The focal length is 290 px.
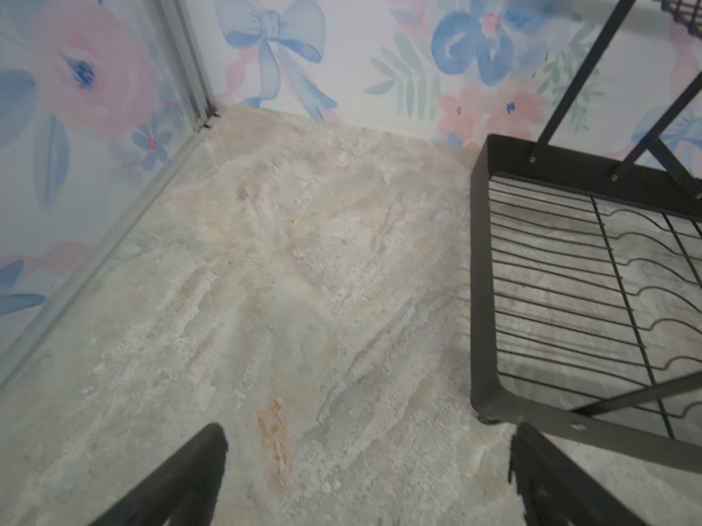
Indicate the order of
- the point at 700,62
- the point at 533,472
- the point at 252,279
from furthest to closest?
the point at 700,62 → the point at 252,279 → the point at 533,472

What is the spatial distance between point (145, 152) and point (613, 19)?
52.0cm

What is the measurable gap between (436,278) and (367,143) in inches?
8.78

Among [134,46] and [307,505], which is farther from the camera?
[134,46]

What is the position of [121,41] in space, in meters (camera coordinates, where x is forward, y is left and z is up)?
(0.355, 0.258, 0.234)

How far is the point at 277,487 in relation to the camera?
20.2 cm

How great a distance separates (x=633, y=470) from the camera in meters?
0.21

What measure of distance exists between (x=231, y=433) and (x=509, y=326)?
25.1 cm

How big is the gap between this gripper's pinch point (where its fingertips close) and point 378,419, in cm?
14.8

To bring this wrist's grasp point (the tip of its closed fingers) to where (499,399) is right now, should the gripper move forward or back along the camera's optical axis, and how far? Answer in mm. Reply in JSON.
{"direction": "forward", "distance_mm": 92}

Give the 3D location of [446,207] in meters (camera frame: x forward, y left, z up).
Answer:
(0.359, -0.119, 0.063)

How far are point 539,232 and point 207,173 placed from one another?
1.328 feet

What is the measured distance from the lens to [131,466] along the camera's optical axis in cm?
20.7

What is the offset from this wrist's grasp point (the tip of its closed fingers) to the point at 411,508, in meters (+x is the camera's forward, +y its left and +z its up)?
(0.103, -0.037, -0.105)

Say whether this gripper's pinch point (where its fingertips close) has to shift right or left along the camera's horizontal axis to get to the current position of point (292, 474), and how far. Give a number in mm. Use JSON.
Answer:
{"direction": "left", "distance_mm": 45}

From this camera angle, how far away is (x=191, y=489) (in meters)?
0.08

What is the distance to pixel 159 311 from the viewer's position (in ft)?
0.89

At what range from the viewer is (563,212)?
352mm

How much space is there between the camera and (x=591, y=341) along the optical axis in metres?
0.26

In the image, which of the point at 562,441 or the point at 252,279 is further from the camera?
the point at 252,279

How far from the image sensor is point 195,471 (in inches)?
3.10

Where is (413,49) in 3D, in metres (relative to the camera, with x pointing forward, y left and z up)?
(0.371, -0.080, 0.250)

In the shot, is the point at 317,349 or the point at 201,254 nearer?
the point at 317,349

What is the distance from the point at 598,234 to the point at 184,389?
17.37 inches

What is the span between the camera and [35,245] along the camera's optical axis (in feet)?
1.00

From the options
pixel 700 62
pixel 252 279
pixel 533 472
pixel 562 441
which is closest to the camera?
pixel 533 472

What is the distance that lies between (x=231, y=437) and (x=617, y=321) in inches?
14.09
